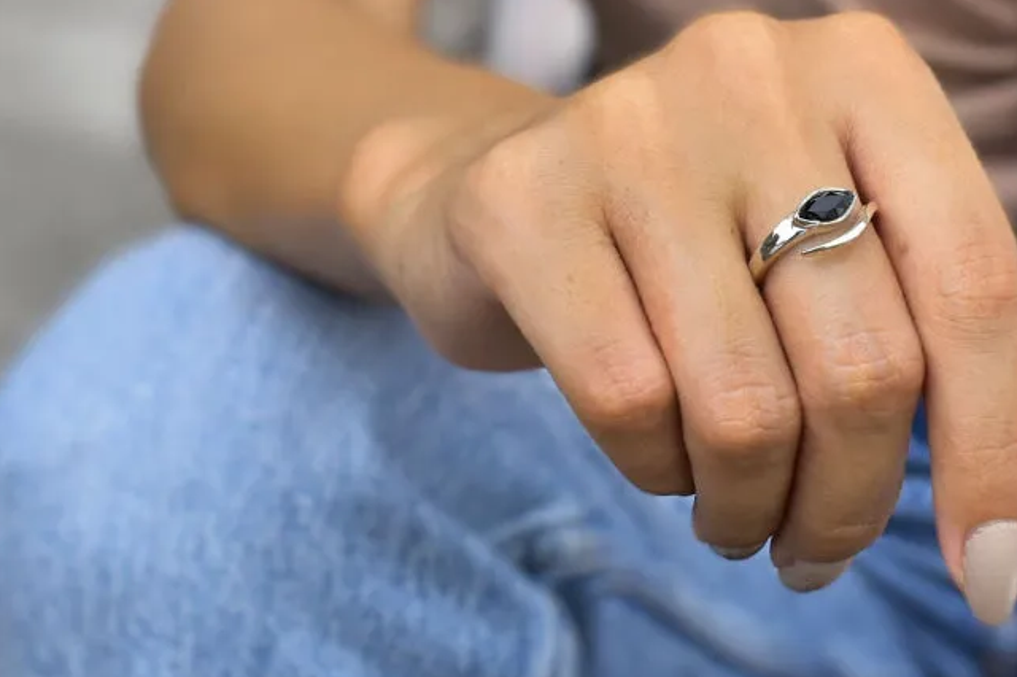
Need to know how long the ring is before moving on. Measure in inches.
0.8 in.
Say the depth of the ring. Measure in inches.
13.5 in.
